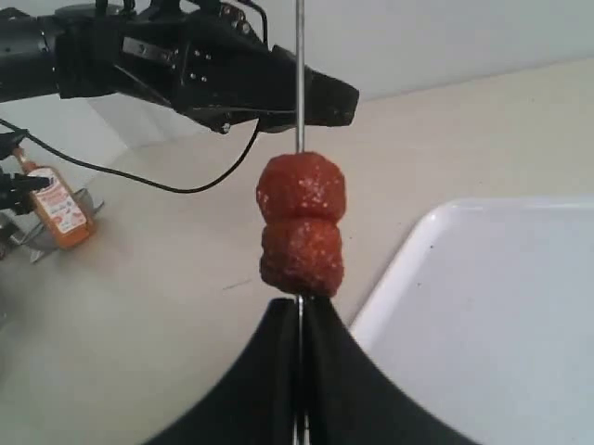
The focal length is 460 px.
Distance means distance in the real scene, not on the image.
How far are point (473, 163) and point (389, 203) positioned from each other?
0.084 m

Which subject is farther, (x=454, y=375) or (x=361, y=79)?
(x=361, y=79)

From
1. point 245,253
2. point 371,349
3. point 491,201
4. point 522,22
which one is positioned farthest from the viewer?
point 245,253

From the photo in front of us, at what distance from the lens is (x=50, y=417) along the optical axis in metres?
0.511

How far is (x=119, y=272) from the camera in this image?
0.748m

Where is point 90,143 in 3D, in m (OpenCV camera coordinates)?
(-0.548, -0.165, 1.231)

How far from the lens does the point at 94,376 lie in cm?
52.5

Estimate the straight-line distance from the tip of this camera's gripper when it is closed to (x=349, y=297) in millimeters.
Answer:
262

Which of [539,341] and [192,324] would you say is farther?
[192,324]

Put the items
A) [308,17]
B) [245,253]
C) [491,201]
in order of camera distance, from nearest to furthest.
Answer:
[491,201]
[245,253]
[308,17]

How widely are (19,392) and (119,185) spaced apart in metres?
0.707

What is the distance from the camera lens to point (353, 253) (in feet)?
1.371

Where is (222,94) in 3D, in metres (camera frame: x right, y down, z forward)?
(-0.040, -0.061, 0.250)

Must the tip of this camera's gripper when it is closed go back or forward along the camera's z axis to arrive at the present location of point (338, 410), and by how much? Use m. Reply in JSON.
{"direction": "back", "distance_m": 0.051}

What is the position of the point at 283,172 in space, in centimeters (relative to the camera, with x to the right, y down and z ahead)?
(-0.3, -0.8, 11.4)

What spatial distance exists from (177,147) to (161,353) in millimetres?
761

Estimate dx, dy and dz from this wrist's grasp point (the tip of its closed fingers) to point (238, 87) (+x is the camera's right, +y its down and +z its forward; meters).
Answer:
(-0.033, -0.097, 0.128)

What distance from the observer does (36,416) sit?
0.532m

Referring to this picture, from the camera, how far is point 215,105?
10.01 inches

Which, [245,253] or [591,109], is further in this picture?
[245,253]

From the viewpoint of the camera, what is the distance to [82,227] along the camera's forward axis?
0.907 meters

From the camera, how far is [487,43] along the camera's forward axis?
0.492m

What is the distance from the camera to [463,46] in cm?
51.4

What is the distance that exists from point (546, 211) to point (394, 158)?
0.207m

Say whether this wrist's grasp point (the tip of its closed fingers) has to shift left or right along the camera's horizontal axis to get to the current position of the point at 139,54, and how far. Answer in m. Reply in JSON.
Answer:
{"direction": "left", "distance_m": 0.086}

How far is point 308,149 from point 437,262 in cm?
37.2

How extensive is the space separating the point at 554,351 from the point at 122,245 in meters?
0.756
